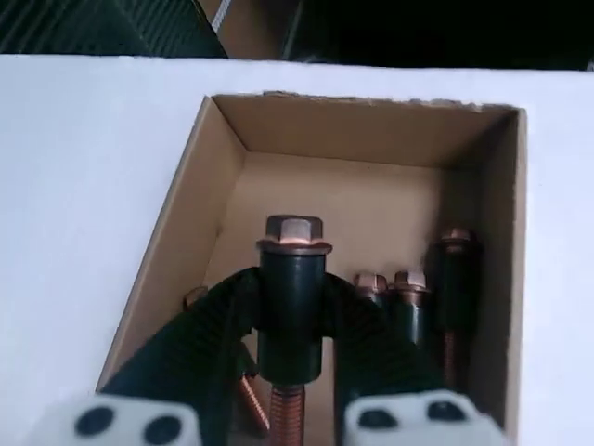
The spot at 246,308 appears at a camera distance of 12 centimeters.
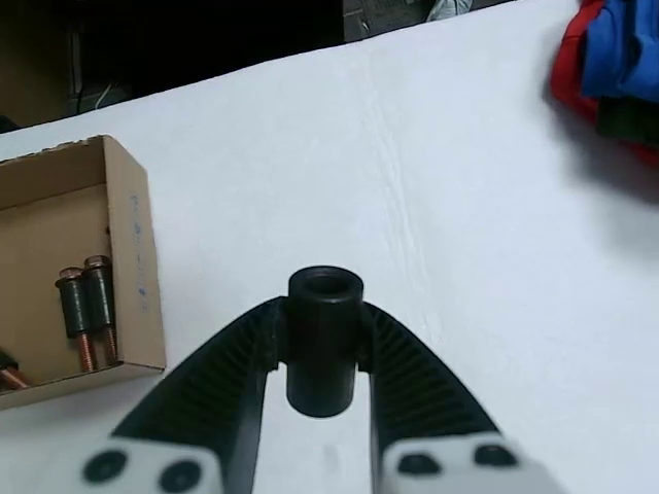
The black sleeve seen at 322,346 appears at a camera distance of 12 centimeters.
